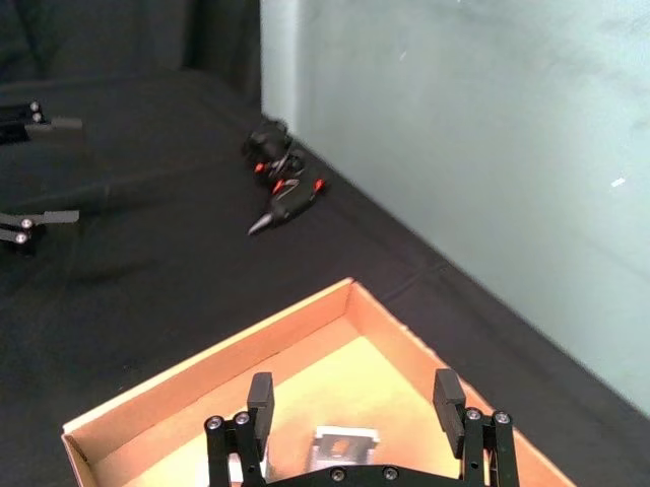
[INFO] estimated 3D distance, pixel (606, 319) to the angle iron at (345, 442): 51.0 cm.
[INFO] camera range to pixel (548, 160): 55.4 cm.
[INFO] the angle iron at (345, 442) depth: 22.5 cm.
